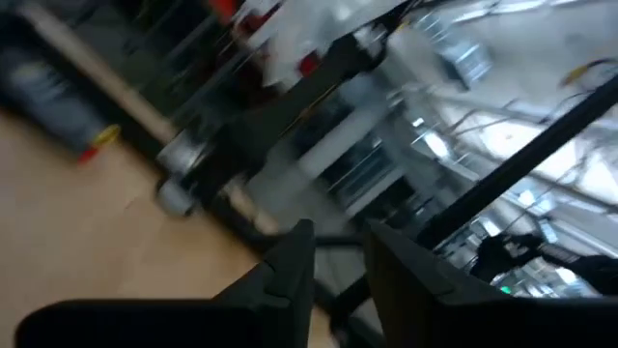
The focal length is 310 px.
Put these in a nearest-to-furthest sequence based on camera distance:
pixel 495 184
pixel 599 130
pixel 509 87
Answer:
1. pixel 495 184
2. pixel 599 130
3. pixel 509 87

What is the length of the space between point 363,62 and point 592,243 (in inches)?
170.55

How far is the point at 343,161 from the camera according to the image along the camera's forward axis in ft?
16.412

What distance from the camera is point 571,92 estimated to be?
279.4 cm

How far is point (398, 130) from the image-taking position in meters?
4.858

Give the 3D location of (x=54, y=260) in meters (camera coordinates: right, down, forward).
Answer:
(-0.202, 0.066, 0.243)

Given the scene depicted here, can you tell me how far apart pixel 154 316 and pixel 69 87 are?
0.493 meters

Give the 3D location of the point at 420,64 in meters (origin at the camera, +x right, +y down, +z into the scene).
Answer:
(1.534, -1.574, 4.356)

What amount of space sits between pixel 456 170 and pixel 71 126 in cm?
506.4

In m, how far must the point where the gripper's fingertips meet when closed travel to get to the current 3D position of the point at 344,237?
0.473

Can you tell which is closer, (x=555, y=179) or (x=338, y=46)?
(x=338, y=46)

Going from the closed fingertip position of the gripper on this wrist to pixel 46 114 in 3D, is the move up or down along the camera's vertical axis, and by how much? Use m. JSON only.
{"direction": "up", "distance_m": 0.085}

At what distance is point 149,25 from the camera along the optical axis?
10.151 ft

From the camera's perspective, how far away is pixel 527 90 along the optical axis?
3.230 m

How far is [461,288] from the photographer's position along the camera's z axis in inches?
2.37

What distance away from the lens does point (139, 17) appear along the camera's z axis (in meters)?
3.091

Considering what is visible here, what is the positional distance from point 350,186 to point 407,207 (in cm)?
95.0

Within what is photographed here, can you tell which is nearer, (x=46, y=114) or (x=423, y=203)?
(x=46, y=114)

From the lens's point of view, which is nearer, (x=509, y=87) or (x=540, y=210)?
(x=509, y=87)

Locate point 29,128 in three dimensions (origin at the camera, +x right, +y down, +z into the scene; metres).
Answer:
(-0.291, -0.050, 0.319)

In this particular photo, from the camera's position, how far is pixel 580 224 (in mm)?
3576

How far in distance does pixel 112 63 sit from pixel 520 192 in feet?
15.626

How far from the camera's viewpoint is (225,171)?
1.545 feet

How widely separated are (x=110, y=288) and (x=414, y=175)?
4935 mm

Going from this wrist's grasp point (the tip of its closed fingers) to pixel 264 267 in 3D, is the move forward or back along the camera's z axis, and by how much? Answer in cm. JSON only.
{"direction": "back", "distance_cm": 4.0}

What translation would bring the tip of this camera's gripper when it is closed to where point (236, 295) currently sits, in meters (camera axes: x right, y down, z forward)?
(-0.024, 0.003, -0.051)

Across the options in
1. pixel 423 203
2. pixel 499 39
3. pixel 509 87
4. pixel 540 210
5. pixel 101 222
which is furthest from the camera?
pixel 423 203
